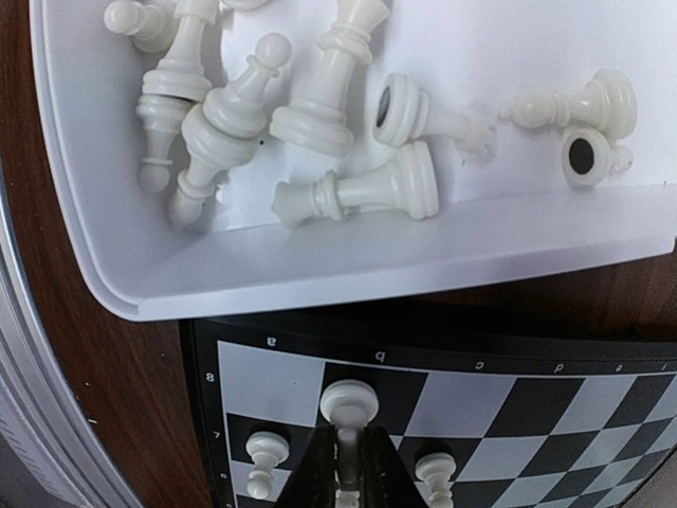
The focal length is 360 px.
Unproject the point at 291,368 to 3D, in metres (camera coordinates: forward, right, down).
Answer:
(0.103, -0.016, 0.035)

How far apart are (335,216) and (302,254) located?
0.01 m

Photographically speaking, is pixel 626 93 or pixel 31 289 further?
pixel 31 289

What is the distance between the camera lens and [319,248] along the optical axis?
0.08 meters

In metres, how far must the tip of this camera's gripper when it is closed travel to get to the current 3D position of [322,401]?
0.02

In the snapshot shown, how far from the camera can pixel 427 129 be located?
0.08 m

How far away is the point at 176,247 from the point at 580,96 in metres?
0.12

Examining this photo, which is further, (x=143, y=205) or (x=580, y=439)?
(x=580, y=439)

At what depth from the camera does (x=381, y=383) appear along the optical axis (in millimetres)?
104

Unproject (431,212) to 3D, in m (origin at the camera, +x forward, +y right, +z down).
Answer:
(0.080, 0.020, -0.009)

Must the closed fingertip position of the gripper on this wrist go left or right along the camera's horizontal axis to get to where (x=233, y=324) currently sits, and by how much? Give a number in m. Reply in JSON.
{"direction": "left", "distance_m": 0.033}

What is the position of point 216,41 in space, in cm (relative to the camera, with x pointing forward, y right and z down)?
(7.8, -3.3, -5.4)

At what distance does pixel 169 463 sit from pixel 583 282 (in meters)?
0.21

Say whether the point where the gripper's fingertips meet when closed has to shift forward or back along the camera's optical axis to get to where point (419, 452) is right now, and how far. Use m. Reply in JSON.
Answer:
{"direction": "forward", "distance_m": 0.026}

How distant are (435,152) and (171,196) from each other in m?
0.07

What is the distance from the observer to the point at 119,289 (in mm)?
68

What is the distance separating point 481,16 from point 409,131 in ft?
0.14

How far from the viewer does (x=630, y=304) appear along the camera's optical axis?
0.11 metres

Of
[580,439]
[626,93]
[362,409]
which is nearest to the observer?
[626,93]

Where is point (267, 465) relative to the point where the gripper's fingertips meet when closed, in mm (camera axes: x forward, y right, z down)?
(15, -28, 19)

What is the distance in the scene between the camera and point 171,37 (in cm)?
7.4

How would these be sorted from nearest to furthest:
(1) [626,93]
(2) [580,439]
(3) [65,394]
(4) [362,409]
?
(1) [626,93], (4) [362,409], (2) [580,439], (3) [65,394]

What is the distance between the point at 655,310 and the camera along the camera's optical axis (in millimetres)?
113

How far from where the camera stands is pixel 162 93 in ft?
0.23

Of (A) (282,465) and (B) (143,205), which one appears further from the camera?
(A) (282,465)

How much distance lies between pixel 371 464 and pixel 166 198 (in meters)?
0.09

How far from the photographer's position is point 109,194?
69mm
